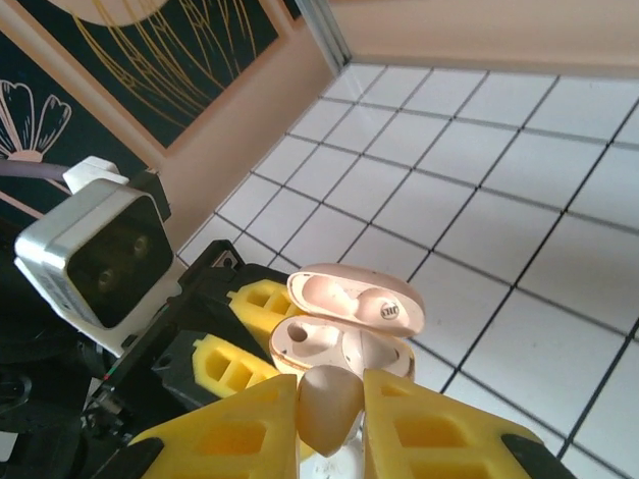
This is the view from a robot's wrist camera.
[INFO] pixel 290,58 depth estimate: 80 cm
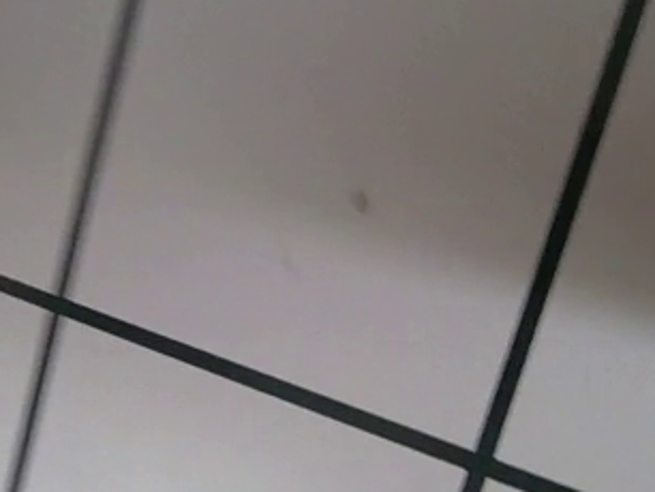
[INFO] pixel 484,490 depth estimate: 16 cm
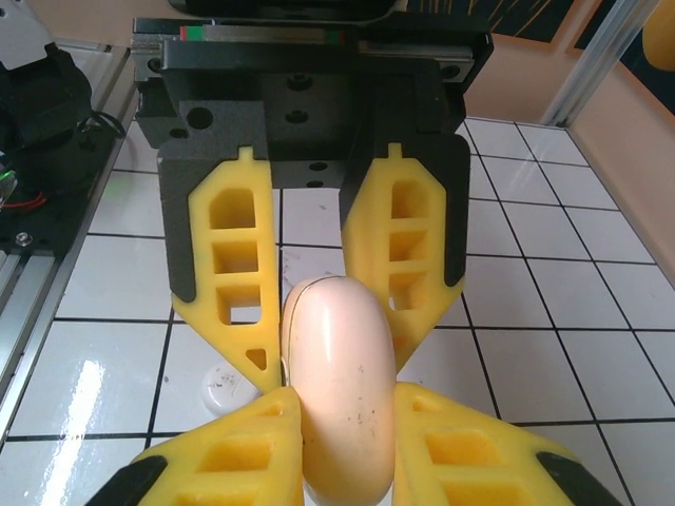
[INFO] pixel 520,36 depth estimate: 68 cm
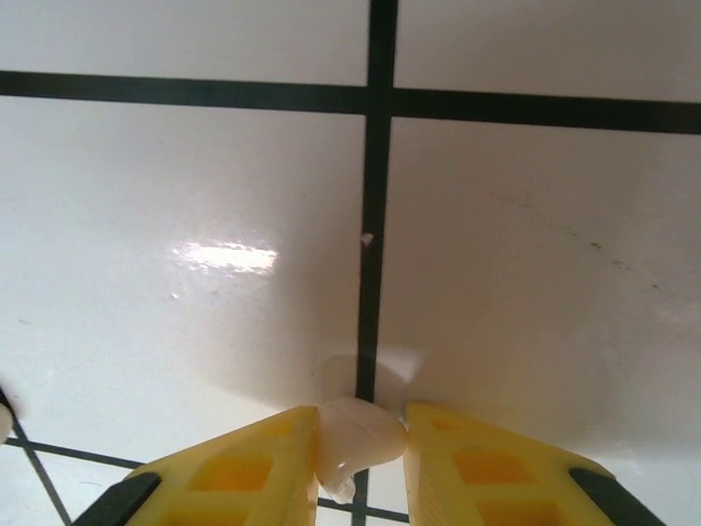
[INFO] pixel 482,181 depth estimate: 6 cm
